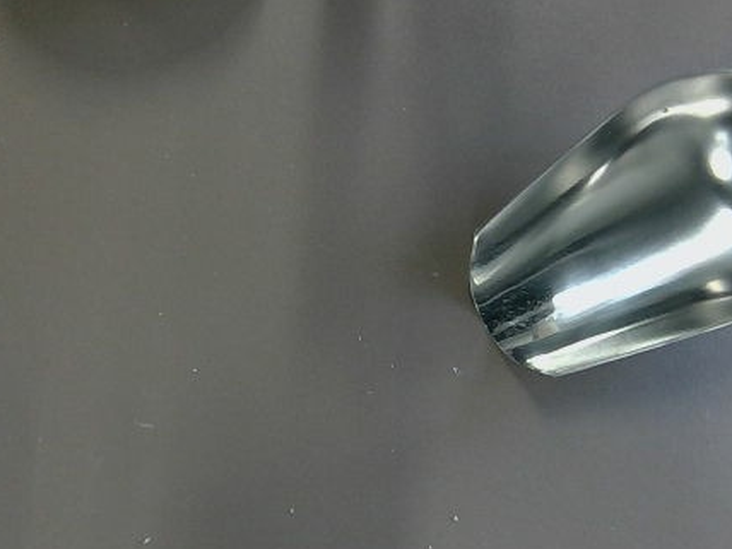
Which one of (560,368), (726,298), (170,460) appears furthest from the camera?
(170,460)

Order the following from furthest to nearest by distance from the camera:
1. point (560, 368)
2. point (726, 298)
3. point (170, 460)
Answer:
point (170, 460) → point (560, 368) → point (726, 298)

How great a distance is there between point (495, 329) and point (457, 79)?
0.12m

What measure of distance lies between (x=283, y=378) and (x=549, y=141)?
0.515 ft

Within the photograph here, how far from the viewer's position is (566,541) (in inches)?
12.51

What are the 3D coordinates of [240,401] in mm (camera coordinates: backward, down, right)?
(-344, 55, -55)

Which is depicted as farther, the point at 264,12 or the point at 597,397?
the point at 264,12

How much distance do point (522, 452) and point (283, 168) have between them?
164 mm

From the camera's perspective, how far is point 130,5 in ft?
1.26

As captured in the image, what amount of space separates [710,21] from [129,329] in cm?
29.2

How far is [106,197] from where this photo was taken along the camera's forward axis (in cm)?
36.8

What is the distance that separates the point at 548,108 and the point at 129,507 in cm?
25.3

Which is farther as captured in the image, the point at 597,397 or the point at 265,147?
the point at 265,147

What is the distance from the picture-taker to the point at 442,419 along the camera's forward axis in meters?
0.33

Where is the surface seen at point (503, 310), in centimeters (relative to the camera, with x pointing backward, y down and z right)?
(-32.8, 1.5, 5.8)

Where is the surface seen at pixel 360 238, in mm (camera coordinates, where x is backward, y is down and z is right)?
(-352, -16, -3)

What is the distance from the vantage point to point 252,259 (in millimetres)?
355

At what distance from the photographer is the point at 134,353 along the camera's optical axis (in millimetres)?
354

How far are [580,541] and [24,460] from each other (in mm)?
243

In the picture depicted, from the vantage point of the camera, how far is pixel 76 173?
14.65 inches

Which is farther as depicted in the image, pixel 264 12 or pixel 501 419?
pixel 264 12

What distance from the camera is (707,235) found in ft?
0.98

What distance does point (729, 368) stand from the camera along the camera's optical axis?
1.059 feet
